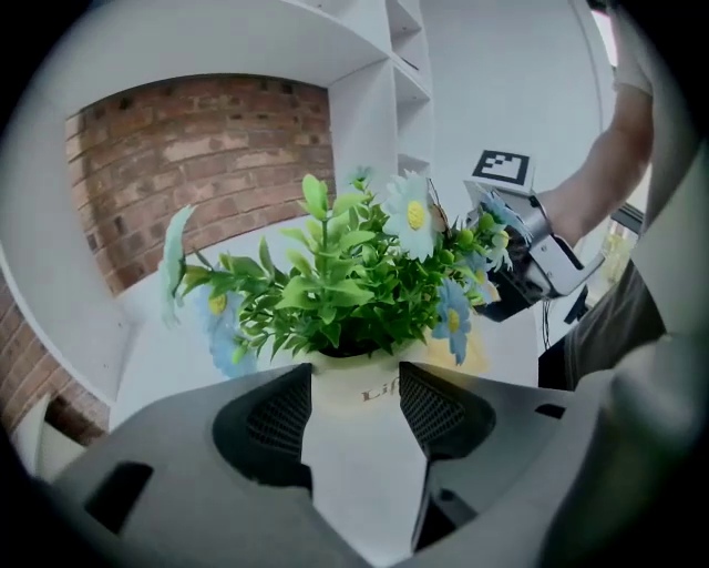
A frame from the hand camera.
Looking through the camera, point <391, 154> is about 36.3cm away.
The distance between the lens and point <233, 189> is 36.6cm.
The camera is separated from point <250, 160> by 36.6cm.
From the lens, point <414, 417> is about 7.2cm away.
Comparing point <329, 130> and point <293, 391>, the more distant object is point <329, 130>.
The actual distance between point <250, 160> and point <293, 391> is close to 56.7cm.
